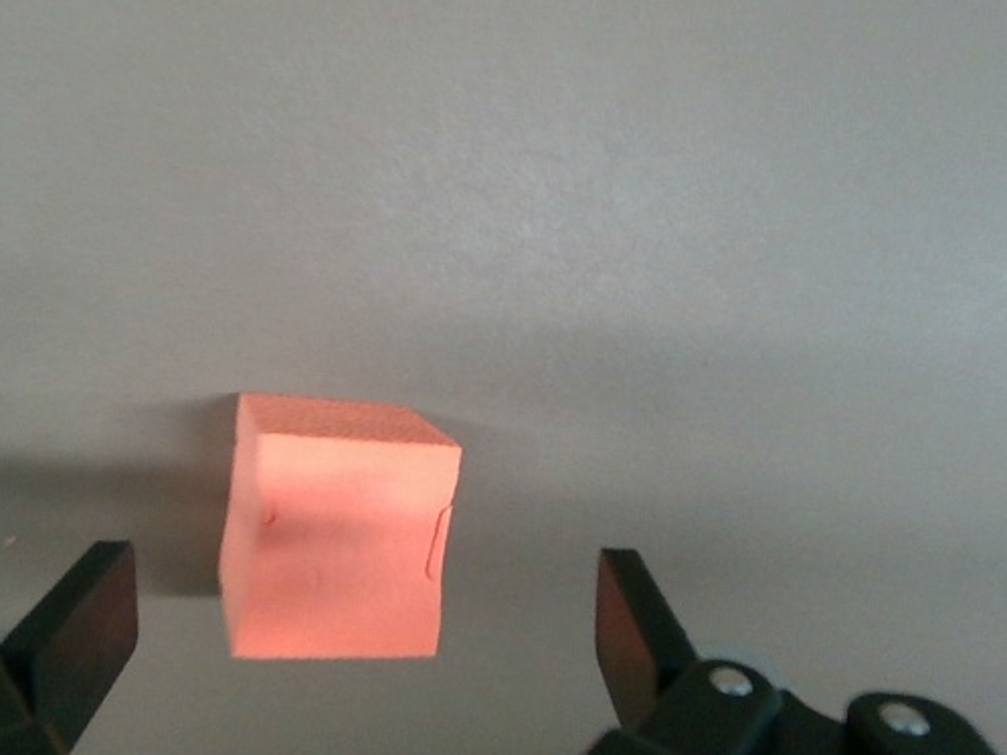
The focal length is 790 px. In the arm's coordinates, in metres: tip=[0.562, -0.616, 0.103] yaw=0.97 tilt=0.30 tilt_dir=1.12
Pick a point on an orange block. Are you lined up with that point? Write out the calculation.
Orange block: at (340, 527)
Going straight down, the gripper lands at: (326, 522)
Offset right in the picture ≈ 0.004 m
Offset up in the picture ≈ -0.002 m
Picture right, in the arm's axes = (cos(yaw), sin(yaw)) = (cos(0.97), sin(0.97)) = (0.565, 0.825)
Picture up, in the arm's axes = (-sin(yaw), cos(yaw)) = (-0.825, 0.565)
Move = offset right * picture right + offset up * picture up = 0.004 * (0.565, 0.825) + (-0.002) * (-0.825, 0.565) = (0.004, 0.002) m
New position = tip + move = (0.562, -0.616) + (0.004, 0.002) = (0.566, -0.614) m
Distance to move = sqrt(0.004^2 + 0.002^2) = 0.004 m
Lined up (within 0.02 m)? 0.004 < 0.02, so yes
